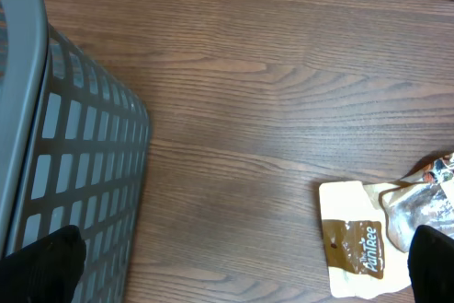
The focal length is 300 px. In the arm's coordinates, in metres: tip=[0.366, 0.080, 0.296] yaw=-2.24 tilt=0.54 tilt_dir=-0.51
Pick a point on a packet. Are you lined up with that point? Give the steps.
Packet: pixel (448, 198)
Spot straight below the gripper: (252, 181)
Error right in the image ≈ 0.220 m
Error up in the image ≈ -0.014 m
Image right, in the arm's axes = (cos(yaw), sin(yaw)) = (cos(-2.24), sin(-2.24)) = (-0.620, -0.784)
Image up, in the arm's axes = (-sin(yaw), cos(yaw)) = (0.784, -0.620)
Move = error right × image right + error up × image up = 0.220 × (-0.620, -0.784) + (-0.014) × (0.784, -0.620) = (-0.147, -0.164) m
New position = tip + move = (0.366, 0.080) + (-0.147, -0.164) = (0.219, -0.084) m
Distance to move = √((-0.147)² + (-0.164)²) = 0.220 m
Lined up (within 0.02 m)? 0.220 ≥ 0.02, so no
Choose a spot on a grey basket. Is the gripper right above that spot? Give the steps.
Grey basket: pixel (43, 127)
Spot straight below the gripper: (252, 181)
Error right in the image ≈ -0.110 m
Error up in the image ≈ 0.043 m
Image right, in the arm's axes = (cos(yaw), sin(yaw)) = (cos(-2.24), sin(-2.24)) = (-0.620, -0.784)
Image up, in the arm's axes = (-sin(yaw), cos(yaw)) = (0.784, -0.620)
Move = error right × image right + error up × image up = -0.110 × (-0.620, -0.784) + 0.043 × (0.784, -0.620) = (0.102, 0.060) m
New position = tip + move = (0.366, 0.080) + (0.102, 0.060) = (0.468, 0.140) m
Distance to move = √(0.102² + 0.060²) = 0.118 m
Lined up (within 0.02 m)? 0.118 ≥ 0.02, so no
